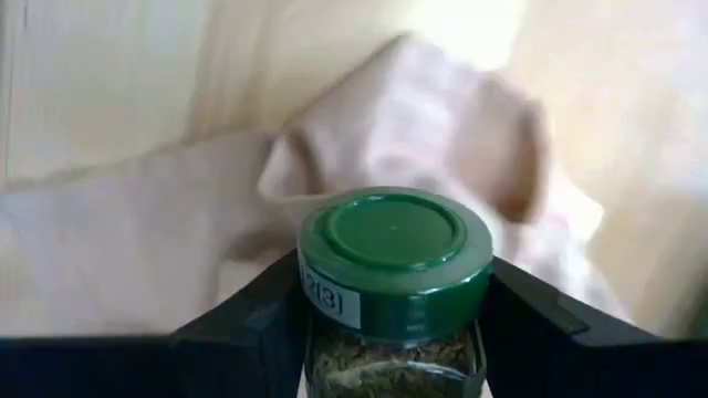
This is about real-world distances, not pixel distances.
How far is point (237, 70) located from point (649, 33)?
17.0 centimetres

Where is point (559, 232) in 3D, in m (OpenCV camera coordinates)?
(0.093, 0.015, 0.159)

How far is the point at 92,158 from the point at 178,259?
50 millimetres

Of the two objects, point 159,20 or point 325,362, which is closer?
point 325,362

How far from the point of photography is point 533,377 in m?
0.069

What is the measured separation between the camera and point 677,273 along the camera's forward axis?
0.189 m

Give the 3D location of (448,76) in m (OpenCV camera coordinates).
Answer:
(0.038, -0.048, 0.141)

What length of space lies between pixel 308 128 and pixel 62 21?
0.090m

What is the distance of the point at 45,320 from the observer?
0.147 metres

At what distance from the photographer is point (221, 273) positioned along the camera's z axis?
145mm

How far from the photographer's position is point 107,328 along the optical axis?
0.491ft

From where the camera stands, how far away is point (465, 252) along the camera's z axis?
0.075m

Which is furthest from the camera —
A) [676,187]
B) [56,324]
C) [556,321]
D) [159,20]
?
[676,187]

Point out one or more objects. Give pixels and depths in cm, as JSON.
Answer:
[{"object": "beige cloth", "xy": [167, 254], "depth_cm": 14.0}, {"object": "green-capped spice jar", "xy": [395, 249], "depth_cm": 7.4}]

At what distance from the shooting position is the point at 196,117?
135mm

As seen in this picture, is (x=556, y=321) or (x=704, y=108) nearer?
(x=556, y=321)

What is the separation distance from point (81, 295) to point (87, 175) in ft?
0.166

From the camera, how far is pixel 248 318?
62 millimetres
